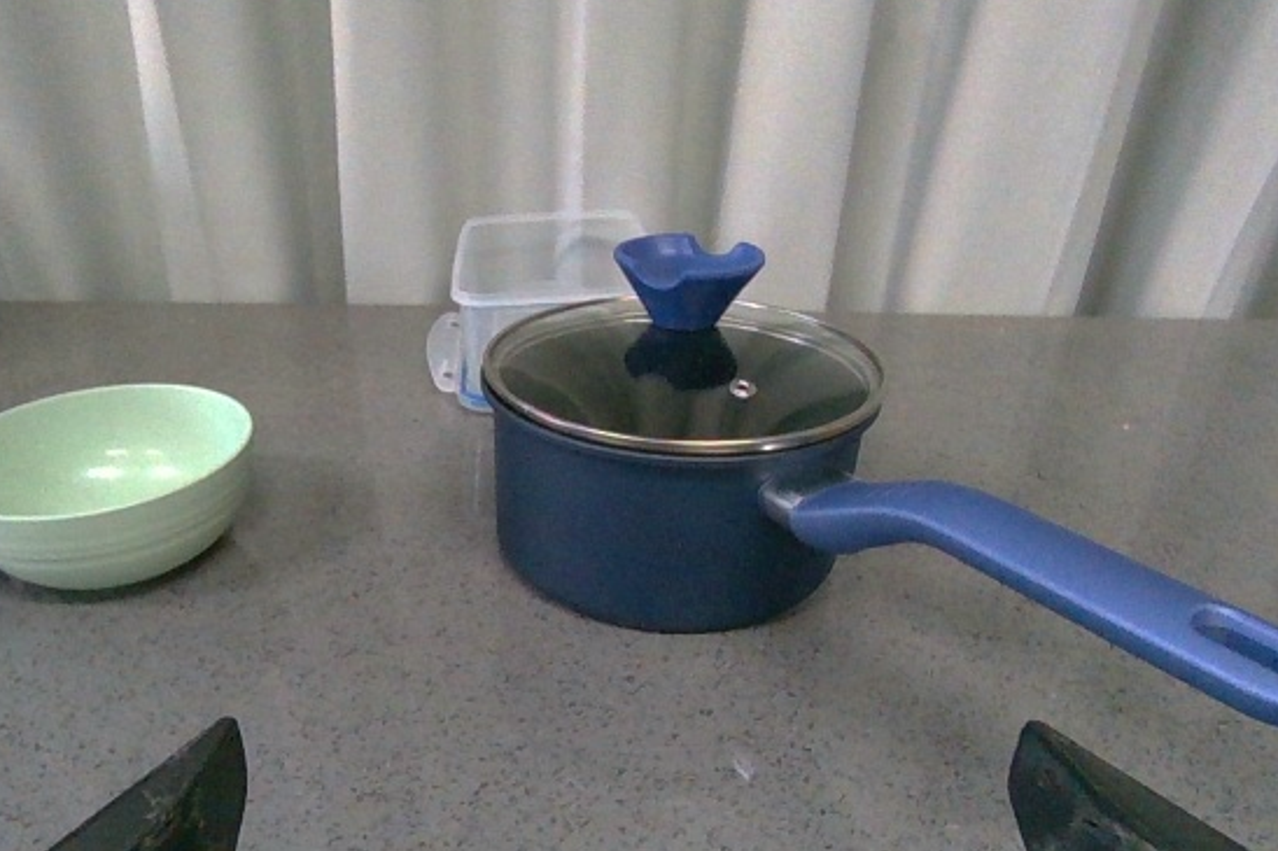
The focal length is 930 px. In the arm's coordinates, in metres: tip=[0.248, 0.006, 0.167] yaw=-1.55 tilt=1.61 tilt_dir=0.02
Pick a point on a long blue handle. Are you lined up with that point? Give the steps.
Long blue handle: pixel (1199, 639)
Where the gripper would land if lowered vertically: below the image
Offset right in the image ≈ 0.155 m
Offset up in the image ≈ 0.115 m
Image right, in the arm's axes = (cos(yaw), sin(yaw)) = (cos(-1.55), sin(-1.55)) = (0.021, -1.000)
Image up, in the arm's axes = (-sin(yaw), cos(yaw)) = (1.000, 0.021)
Move = offset right × image right + offset up × image up = 0.155 × (0.021, -1.000) + 0.115 × (1.000, 0.021) = (0.118, -0.153) m
New position = tip + move = (0.248, 0.006) + (0.118, -0.153) = (0.366, -0.147) m
Length of the move = √(0.118² + (-0.153)²) = 0.193 m
Lined up (within 0.02 m)? 0.193 ≥ 0.02, so no
